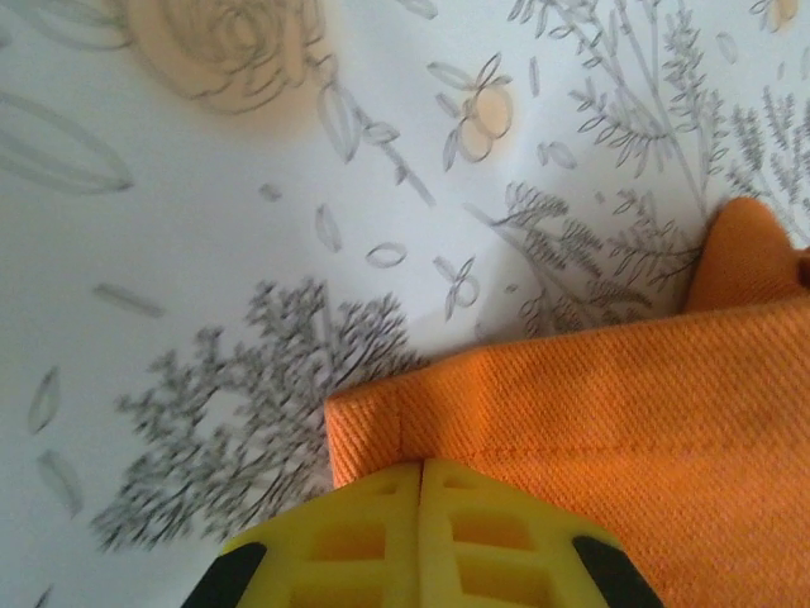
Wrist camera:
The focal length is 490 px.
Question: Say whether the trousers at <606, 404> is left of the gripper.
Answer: no

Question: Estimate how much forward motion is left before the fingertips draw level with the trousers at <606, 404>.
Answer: 12 millimeters in the pointing direction.

